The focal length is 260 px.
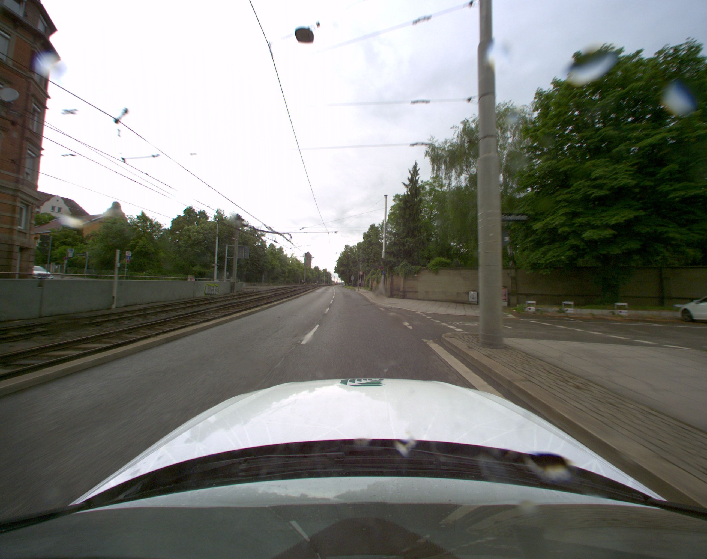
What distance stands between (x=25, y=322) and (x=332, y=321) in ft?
34.8

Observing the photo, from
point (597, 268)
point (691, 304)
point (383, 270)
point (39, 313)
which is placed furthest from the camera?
point (383, 270)

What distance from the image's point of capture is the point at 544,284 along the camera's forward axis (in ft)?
65.3

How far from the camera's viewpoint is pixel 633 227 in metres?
13.3

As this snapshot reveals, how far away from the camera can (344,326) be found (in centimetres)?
913

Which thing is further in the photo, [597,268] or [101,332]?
[597,268]

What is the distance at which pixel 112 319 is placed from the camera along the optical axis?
9.81m

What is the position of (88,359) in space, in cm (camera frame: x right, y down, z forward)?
(-502, 149, 491)

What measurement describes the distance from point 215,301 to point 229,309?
2991 millimetres

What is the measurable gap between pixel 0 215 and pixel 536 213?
34.5m

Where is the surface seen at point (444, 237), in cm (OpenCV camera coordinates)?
(870, -405, 2663)

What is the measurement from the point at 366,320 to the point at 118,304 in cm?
1312

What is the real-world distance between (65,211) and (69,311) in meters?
104

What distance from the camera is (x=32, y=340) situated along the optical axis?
282 inches

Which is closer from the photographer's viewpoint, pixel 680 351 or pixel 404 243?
pixel 680 351

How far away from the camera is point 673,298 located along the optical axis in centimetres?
1706

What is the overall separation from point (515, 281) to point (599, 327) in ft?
38.2

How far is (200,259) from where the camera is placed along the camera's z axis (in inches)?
1791

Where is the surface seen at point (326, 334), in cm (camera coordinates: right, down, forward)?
(-93, 162, 772)

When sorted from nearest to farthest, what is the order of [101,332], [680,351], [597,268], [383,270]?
[680,351] → [101,332] → [597,268] → [383,270]

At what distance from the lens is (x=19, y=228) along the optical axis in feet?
57.0

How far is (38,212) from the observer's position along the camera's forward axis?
19.1 metres

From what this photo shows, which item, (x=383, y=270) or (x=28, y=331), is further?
(x=383, y=270)
